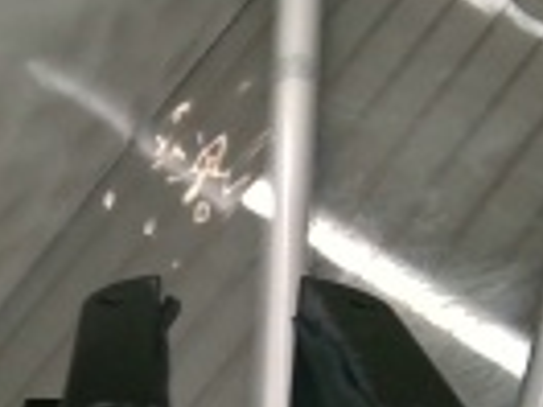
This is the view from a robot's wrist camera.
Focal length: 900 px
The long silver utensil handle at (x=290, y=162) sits 19.0 cm from the camera.
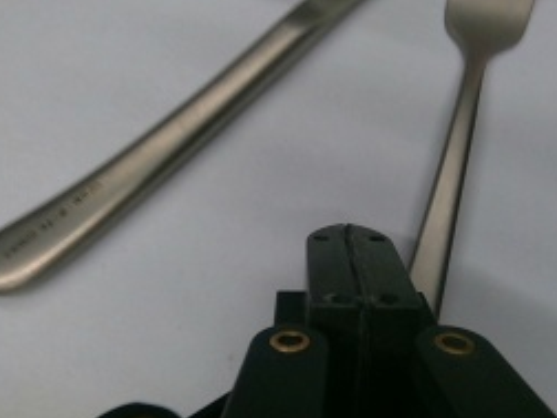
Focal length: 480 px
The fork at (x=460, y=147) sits 12.3 cm from the camera.
